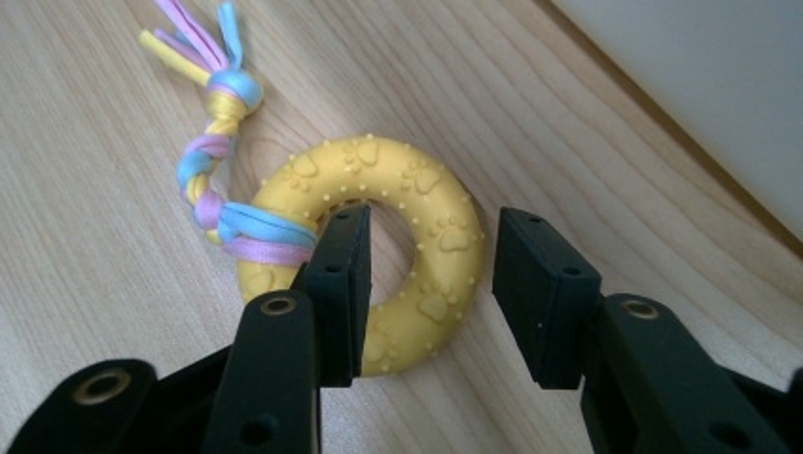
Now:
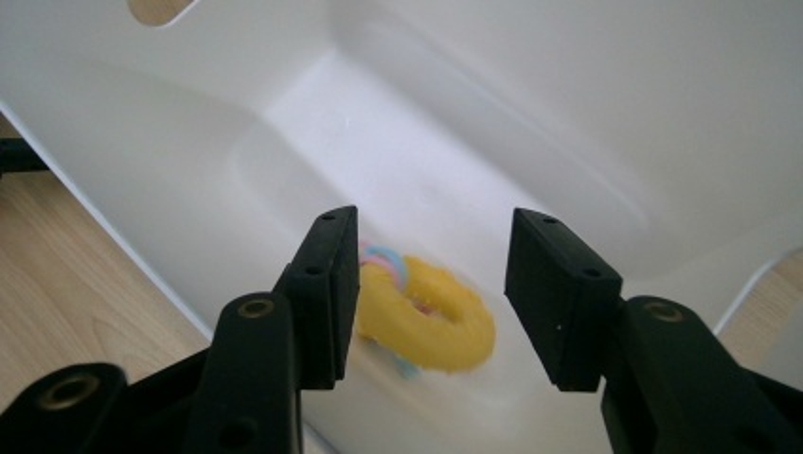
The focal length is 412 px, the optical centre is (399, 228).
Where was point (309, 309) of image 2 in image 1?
on the gripper
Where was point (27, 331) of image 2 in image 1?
[86, 48]
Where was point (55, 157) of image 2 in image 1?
moved
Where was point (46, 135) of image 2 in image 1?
moved
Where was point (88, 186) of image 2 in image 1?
moved
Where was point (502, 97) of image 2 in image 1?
out of view
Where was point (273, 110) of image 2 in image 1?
out of view
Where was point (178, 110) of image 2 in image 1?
out of view
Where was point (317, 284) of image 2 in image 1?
on the gripper
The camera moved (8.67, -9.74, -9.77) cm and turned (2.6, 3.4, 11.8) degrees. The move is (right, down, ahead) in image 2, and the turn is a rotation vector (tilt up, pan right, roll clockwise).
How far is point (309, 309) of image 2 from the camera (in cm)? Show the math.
Same point in image 1: it moves with the camera, so can't triangulate
Depth by eye ≈ 7.7 cm
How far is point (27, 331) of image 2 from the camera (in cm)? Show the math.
Same point in image 1: (86, 48)
Lens distortion: small
With the camera's turn undone = (86, 48) rotated by (-2.6, -3.4, -11.8) degrees = (21, 133)
Parallax in y = 133 - 331 = -198 px
Pixels from centre = 133 - 228 = -95 px
Depth = (focal length × move down - pixels from centre × move ahead) / parallax = (412 × (-9.74) - (-95) × (-9.77)) / (-198) = (-4012.88 - 928.15) / (-198) = -4941.03 / (-198) = 25.0 cm
